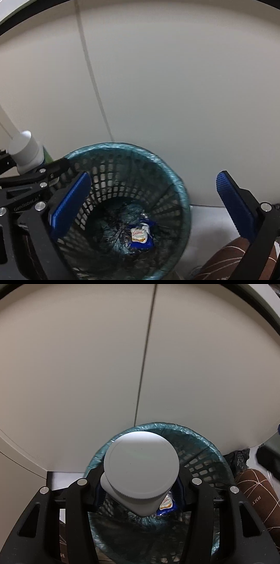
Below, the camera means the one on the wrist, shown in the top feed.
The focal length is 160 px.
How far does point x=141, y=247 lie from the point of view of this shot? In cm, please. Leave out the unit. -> 36.3
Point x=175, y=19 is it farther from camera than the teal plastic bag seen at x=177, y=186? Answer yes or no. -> no
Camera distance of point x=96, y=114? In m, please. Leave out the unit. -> 0.288
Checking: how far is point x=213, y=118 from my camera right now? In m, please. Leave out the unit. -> 0.219
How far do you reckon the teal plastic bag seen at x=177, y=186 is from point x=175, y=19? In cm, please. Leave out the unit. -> 24.3
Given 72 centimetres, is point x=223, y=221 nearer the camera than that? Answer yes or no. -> yes
